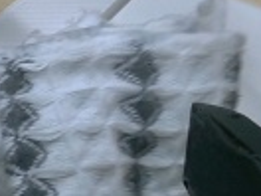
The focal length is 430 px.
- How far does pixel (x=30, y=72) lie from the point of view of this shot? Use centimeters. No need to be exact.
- 11 cm.
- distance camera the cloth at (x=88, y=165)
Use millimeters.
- 106 mm.
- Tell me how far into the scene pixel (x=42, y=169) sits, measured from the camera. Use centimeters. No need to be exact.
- 10 cm.
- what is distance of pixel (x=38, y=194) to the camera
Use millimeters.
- 99 mm.
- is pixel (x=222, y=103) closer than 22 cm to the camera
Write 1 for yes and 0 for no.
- 1
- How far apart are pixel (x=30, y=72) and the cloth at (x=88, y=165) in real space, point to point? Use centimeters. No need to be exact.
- 3 cm.
